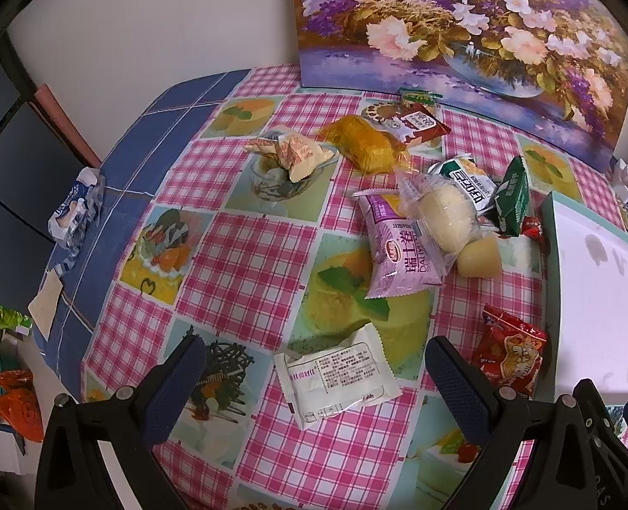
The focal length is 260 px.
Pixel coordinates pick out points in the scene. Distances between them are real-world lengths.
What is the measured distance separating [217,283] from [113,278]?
0.586 feet

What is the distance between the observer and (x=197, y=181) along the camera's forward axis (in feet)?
1.05

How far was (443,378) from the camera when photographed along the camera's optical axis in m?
0.09

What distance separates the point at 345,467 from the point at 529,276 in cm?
25.1

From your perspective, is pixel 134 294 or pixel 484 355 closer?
pixel 484 355

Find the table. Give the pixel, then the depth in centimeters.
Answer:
(247, 269), 25.0 centimeters

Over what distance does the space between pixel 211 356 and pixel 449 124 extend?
41.2 cm

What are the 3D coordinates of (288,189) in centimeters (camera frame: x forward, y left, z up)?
(28.5, 2.8, 7.4)

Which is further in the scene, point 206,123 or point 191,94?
point 191,94

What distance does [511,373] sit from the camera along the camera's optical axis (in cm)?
13.1

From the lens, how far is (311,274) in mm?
237

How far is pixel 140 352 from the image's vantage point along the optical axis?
0.23 metres

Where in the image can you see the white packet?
(336, 377)

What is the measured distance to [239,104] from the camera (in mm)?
394

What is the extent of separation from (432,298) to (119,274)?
0.37 meters

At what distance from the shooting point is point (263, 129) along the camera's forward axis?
34.5 centimetres

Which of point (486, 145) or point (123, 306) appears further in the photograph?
point (486, 145)

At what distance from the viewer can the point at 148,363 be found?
22.0 centimetres

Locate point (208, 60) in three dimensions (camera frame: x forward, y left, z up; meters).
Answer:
(0.466, 0.259, 0.484)
